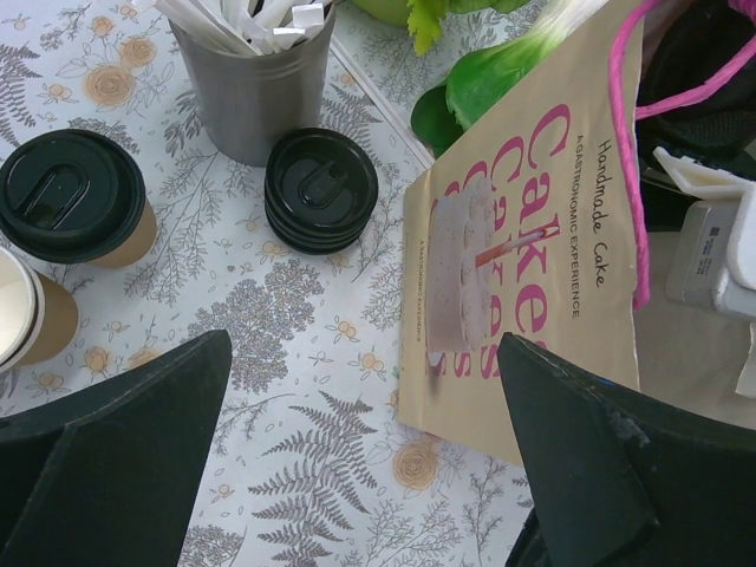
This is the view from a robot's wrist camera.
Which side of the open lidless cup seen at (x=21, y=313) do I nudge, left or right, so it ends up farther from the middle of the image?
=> right
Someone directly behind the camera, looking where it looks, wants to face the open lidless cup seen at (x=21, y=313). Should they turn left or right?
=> left
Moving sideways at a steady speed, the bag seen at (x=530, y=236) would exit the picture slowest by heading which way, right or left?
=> left
